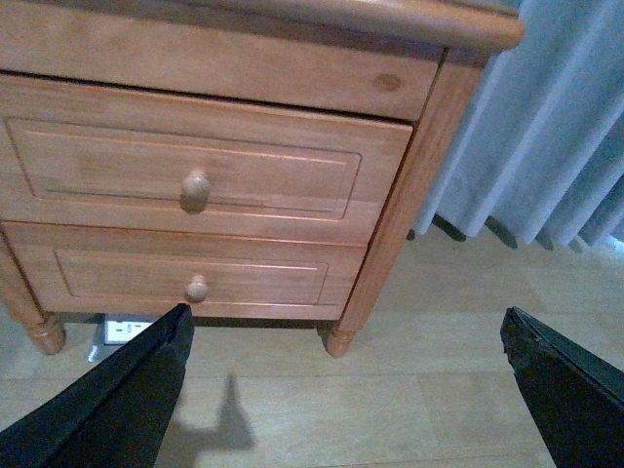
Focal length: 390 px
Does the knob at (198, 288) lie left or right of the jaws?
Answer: The side of the gripper that the knob at (198, 288) is on is the left.
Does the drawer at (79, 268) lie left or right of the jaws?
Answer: The side of the gripper that the drawer at (79, 268) is on is the left.
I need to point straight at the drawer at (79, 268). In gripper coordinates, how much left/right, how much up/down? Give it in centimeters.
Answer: The alignment correction needed for the drawer at (79, 268) in the end effector's frame is 26.3 cm to the left and 17.0 cm down.
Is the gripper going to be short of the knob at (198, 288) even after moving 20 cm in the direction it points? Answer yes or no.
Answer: Yes
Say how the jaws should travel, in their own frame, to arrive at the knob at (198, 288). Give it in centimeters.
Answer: The hand-frame displacement from the fingertips to the knob at (198, 288) is 14.2 cm to the left, 21.0 cm down and 29.2 cm forward.
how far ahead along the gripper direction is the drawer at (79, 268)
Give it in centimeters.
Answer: Ignoring sideways offset, the drawer at (79, 268) is ahead of the fingertips along the tool axis by 27.4 cm.
